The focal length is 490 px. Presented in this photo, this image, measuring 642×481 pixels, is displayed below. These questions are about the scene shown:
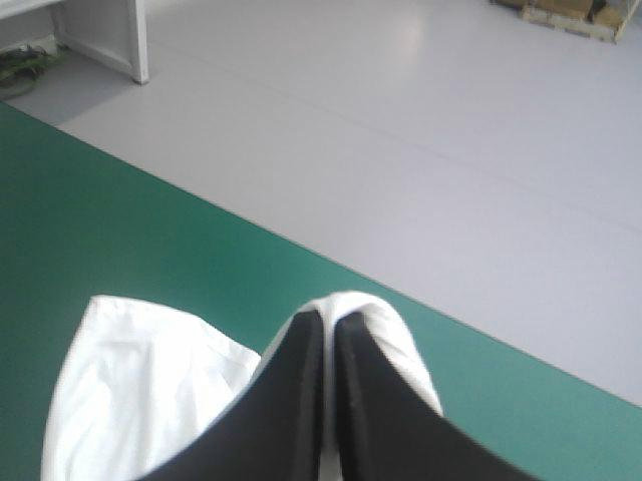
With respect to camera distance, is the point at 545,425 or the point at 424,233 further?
the point at 424,233

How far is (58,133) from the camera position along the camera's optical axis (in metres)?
0.869

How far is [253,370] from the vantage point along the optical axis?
57.8 cm

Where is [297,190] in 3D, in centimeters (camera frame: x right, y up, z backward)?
(-4.0, 4.7, -87.5)

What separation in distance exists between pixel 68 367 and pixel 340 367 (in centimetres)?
54.0

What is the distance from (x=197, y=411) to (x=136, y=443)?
0.063 meters

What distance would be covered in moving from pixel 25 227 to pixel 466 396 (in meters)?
0.636

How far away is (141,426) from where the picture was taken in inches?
20.05

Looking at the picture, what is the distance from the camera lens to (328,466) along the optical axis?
0.359 ft

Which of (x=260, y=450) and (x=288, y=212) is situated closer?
(x=260, y=450)

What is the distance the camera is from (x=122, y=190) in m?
0.793

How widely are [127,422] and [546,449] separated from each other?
46.7 cm

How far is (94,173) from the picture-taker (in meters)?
0.811

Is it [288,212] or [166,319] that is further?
[288,212]

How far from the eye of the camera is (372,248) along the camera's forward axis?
2.598ft

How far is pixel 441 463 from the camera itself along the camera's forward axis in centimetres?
6.2

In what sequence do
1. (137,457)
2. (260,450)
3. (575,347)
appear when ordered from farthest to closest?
(575,347) > (137,457) > (260,450)

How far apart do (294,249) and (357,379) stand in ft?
2.206

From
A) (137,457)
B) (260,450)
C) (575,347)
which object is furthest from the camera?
(575,347)

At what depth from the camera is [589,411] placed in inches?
24.59

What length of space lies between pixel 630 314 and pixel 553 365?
19.6 centimetres

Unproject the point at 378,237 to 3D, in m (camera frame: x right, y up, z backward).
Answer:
(0.096, -0.034, -0.811)

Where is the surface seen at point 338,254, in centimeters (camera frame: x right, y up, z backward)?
(2.9, -5.7, -77.3)
